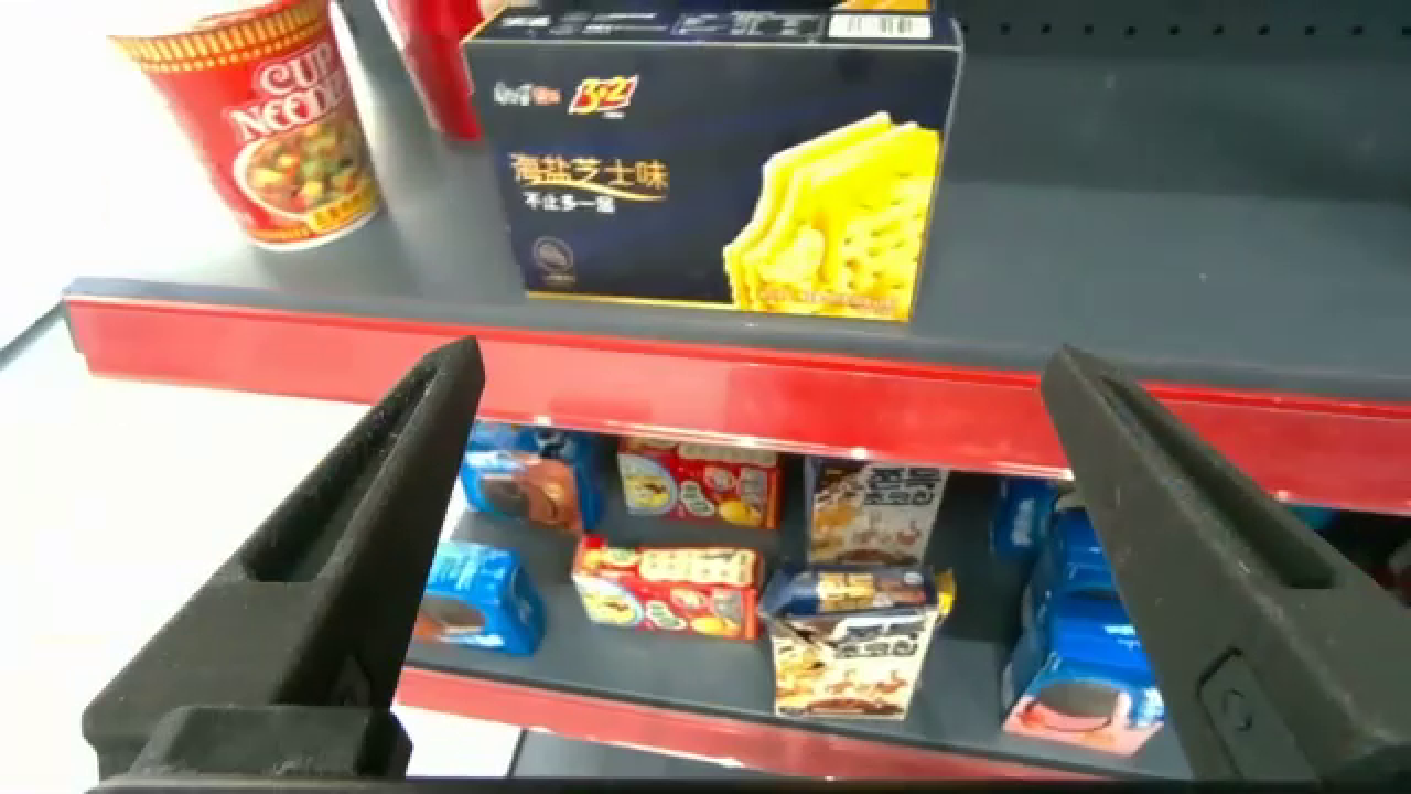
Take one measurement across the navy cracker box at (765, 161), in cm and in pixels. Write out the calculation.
Actual size ≈ 15.3 cm
Opposite edges: (492, 155), (939, 166)
Apparent size = √((939 − 492)² + (166 − 155)²) = 447 px
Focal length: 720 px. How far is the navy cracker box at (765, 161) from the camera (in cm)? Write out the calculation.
Depth = focal length × actual size ÷ apparent size = 720 × 15.3 ÷ 447 = 24.6 cm
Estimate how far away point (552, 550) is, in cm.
65.3
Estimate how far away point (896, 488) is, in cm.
55.9
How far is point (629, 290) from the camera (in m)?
0.29
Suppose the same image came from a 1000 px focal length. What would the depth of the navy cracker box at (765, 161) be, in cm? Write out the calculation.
Depth = focal length × actual size ÷ apparent size = 1000 × 15.3 ÷ 447 = 34.2 cm
